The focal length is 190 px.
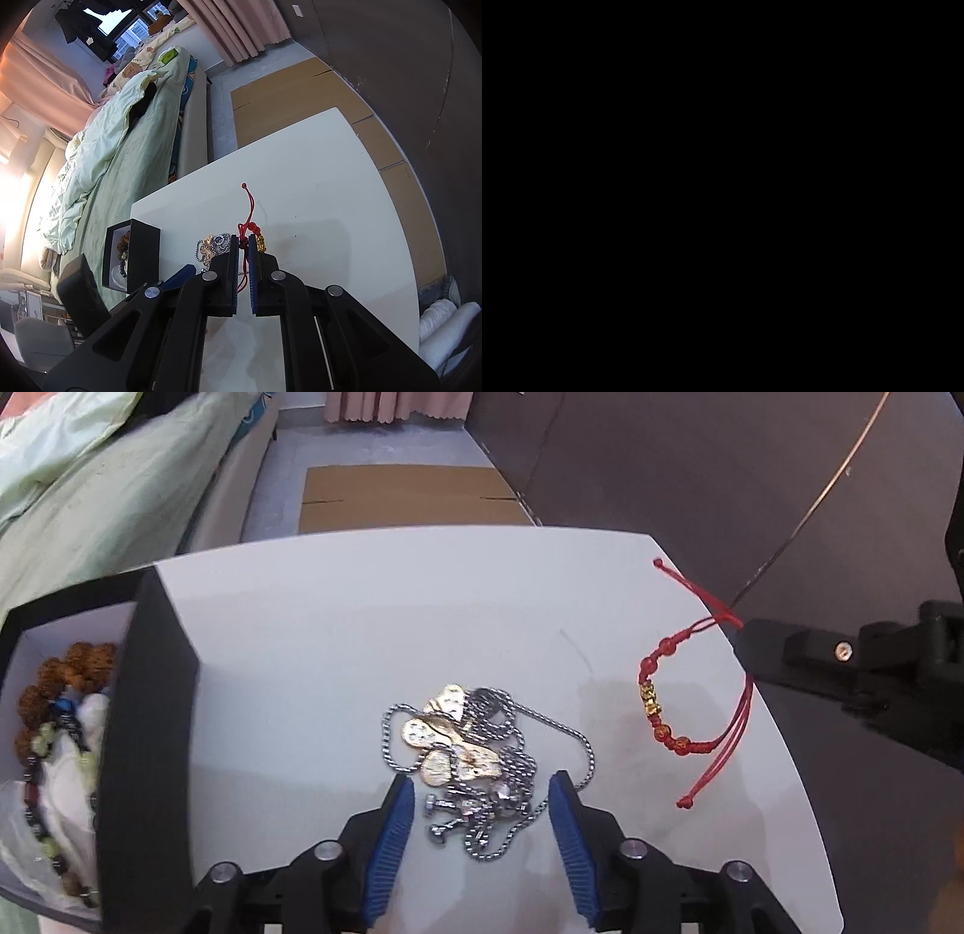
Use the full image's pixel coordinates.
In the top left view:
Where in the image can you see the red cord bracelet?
[248, 225]

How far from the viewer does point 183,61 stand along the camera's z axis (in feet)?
3.159

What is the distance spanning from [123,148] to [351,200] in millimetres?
728

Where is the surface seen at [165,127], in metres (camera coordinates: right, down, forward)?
(-0.278, -0.240, 0.607)

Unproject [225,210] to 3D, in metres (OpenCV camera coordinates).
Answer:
(-0.022, 0.022, 0.244)

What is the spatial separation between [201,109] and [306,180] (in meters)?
0.955

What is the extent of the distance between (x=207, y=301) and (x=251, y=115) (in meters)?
1.038

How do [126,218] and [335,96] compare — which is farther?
[335,96]

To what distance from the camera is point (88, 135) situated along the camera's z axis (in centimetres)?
91.5

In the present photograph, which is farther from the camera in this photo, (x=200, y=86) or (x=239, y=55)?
(x=239, y=55)

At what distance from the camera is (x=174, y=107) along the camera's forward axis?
2.338ft

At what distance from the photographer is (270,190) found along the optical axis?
0.221m

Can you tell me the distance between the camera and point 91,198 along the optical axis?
0.609 meters

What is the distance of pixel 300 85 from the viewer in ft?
2.934

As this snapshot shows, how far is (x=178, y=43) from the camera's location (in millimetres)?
1105

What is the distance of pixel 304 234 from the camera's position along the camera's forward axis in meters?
0.180

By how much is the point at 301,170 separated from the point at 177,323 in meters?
0.200
